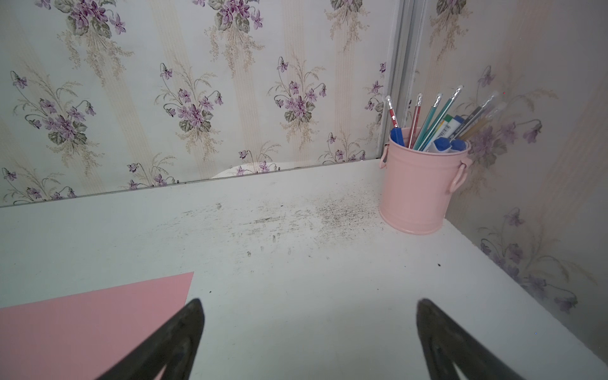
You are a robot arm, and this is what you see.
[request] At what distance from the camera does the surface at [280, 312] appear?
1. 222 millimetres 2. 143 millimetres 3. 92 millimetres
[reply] 1
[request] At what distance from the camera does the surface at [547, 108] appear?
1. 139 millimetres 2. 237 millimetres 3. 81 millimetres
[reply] 2
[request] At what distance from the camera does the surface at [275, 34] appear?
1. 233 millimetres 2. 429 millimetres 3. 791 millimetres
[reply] 2
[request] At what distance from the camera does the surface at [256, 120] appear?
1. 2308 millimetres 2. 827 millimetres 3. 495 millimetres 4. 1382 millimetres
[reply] 3
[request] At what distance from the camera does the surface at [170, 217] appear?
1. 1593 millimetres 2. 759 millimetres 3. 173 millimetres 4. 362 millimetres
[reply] 4
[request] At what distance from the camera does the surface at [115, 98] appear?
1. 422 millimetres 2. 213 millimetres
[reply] 1
